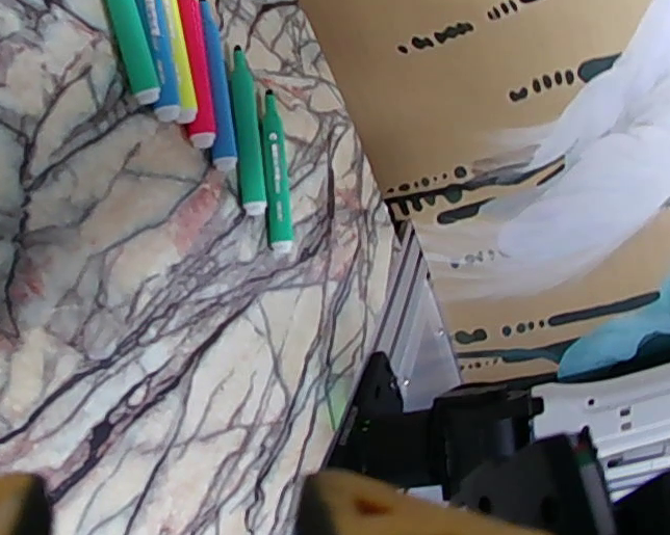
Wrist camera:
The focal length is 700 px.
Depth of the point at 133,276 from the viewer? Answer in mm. Maybe 336 mm.
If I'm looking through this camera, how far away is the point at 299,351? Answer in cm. 48.2 cm, roughly.
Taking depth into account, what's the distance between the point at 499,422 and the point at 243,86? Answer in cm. Looks like 29.1 cm.
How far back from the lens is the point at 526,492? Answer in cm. Looks like 14.6 cm.
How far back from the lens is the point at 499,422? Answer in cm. Depth: 46.5 cm.
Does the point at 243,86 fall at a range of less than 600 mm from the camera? Yes
